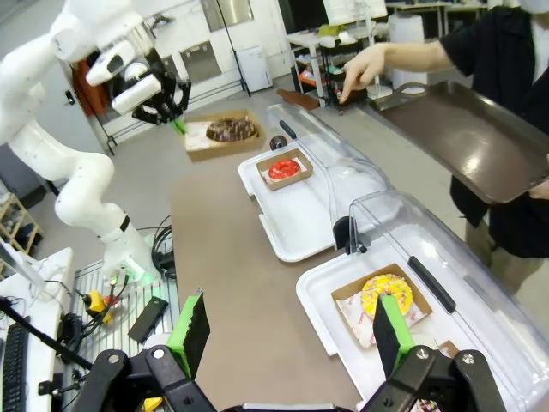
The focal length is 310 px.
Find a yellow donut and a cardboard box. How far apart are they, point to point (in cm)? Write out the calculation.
Yellow donut: at (393, 285), depth ≈ 53.0 cm
Cardboard box: at (201, 148), depth ≈ 51.4 cm
Difference in the image plane ≈ 41.5 cm
Depth difference = 53.0 − 51.4 = 1.6 cm
Straight-line distance = √(difference in the image plane² + depth difference²) = √(41.5² + 1.6²) = 41.5 cm
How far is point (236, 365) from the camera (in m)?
0.528
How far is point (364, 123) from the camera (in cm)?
269.6
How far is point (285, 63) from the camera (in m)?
3.995
